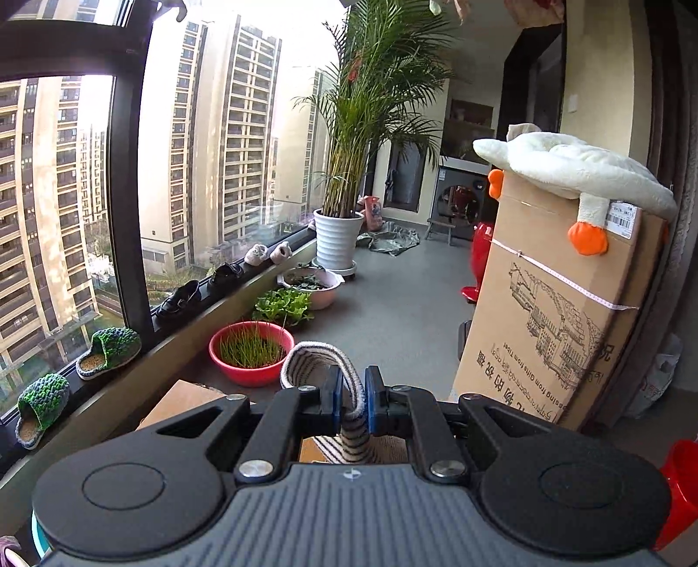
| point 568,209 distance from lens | 55.9 cm |
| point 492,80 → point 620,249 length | 365.1 cm |
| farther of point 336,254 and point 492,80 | point 492,80 |
